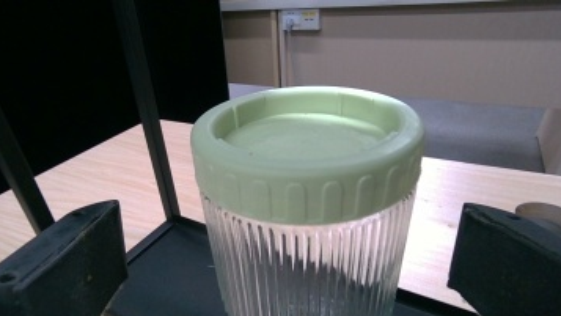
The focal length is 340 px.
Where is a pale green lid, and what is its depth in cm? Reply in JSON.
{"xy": [302, 169], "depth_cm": 9.0}
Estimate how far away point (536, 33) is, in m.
1.111
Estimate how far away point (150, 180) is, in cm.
41.3
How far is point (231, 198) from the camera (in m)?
0.101
